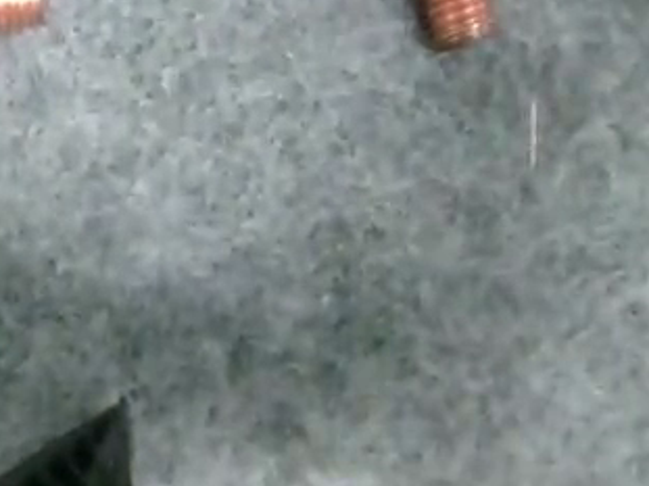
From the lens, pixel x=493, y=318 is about 14 cm away.
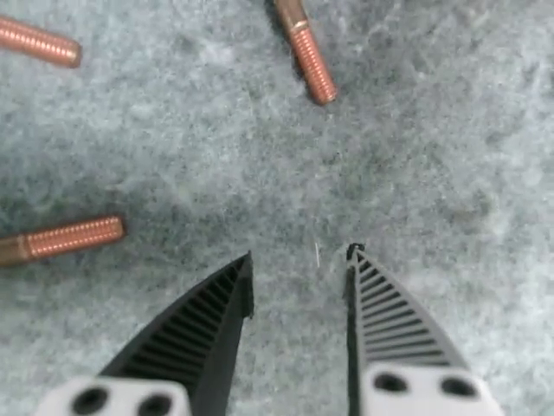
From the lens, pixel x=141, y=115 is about 14 cm away.
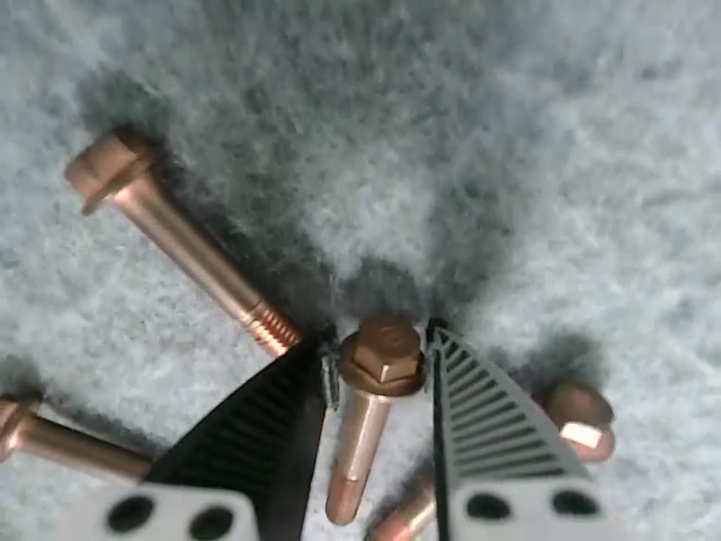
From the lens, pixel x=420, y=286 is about 11 cm away.
